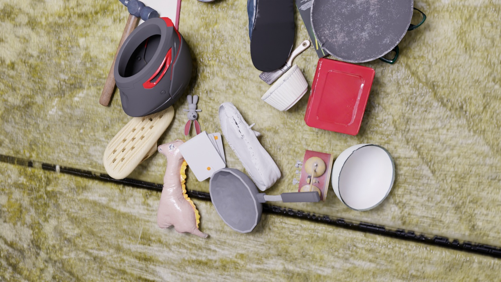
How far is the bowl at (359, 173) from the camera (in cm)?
81.9
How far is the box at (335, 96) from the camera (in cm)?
81.3
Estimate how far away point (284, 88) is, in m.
0.82
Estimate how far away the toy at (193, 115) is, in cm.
98.4
